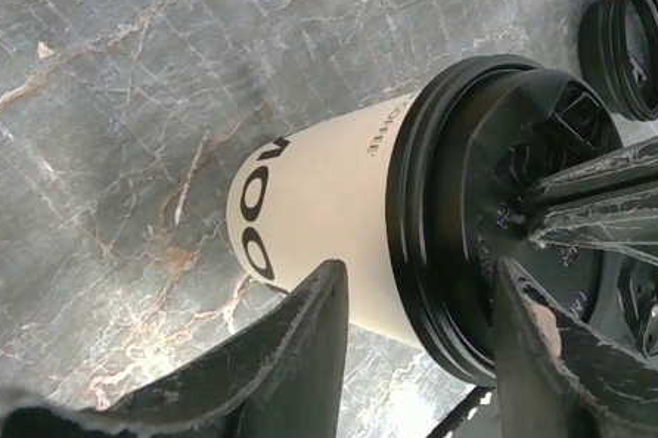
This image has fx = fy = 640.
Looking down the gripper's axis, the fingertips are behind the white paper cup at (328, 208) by 1.0 inches.
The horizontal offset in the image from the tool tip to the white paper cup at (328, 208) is 0.9 inches to the left.
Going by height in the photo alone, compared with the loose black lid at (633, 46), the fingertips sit lower.
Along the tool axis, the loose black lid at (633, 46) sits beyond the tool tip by 10.4 inches.
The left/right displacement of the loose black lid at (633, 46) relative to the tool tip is 5.6 inches to the right.
